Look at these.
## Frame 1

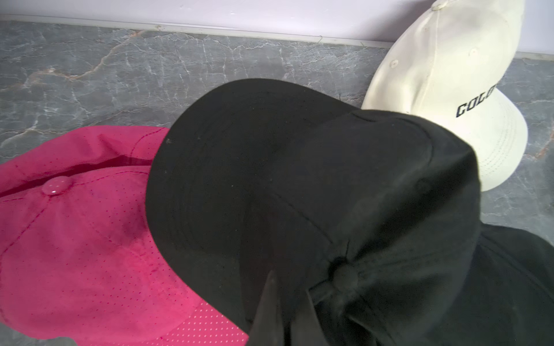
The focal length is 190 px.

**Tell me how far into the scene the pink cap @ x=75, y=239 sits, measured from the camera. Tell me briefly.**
It's about 139mm away.

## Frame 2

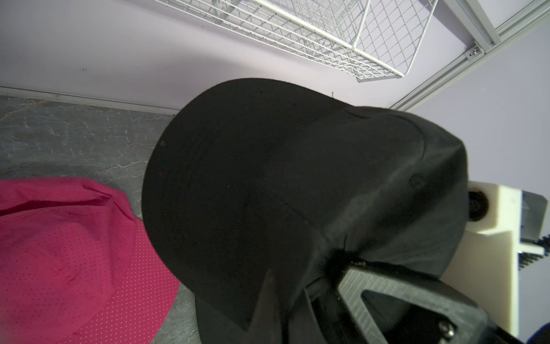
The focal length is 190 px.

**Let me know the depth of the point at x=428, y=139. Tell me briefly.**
86mm, roughly.

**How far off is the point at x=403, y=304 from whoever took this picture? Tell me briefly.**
91mm.

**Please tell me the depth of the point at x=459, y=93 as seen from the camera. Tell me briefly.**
About 535mm from the camera.

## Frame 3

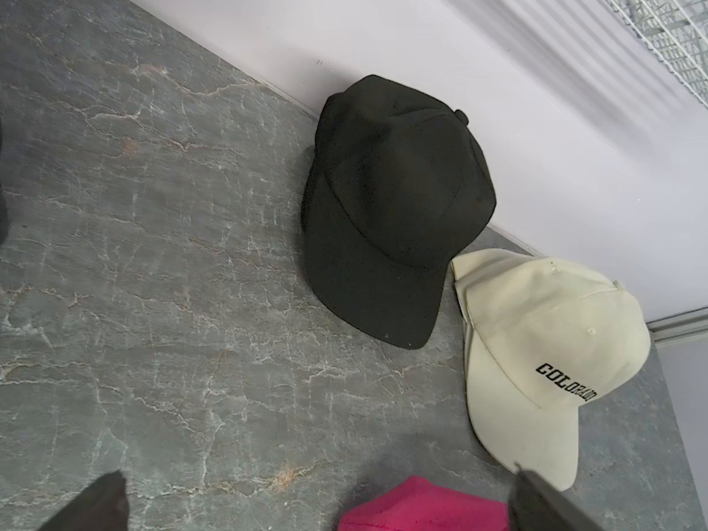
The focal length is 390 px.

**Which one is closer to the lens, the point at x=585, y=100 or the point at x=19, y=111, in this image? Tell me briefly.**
The nearer one is the point at x=19, y=111.

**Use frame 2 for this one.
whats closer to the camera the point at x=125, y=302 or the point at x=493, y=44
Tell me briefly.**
The point at x=125, y=302 is closer.

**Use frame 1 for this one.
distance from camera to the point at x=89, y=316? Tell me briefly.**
135mm or so.

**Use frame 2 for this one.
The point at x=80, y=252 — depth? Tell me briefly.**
Looks like 221mm.

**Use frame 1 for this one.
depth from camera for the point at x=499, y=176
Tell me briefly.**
The depth is 239mm.

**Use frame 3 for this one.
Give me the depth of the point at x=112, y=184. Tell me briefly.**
293mm.

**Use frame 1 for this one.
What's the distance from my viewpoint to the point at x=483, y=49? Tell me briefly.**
That's 183mm.

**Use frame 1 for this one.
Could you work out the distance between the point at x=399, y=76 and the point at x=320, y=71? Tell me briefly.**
Straight line: 94mm.

